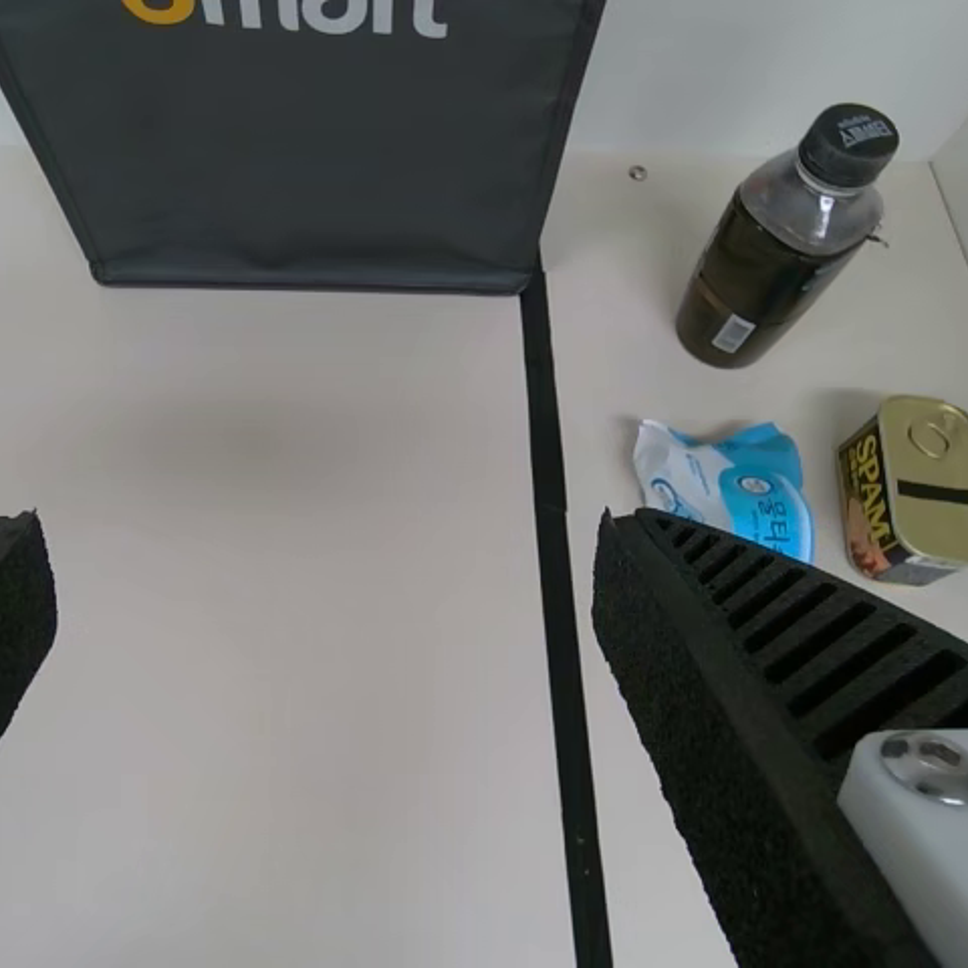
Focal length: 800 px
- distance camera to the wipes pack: 41.1 cm.
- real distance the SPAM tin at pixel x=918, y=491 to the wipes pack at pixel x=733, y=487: 11.1 cm.
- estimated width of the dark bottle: 7.2 cm.
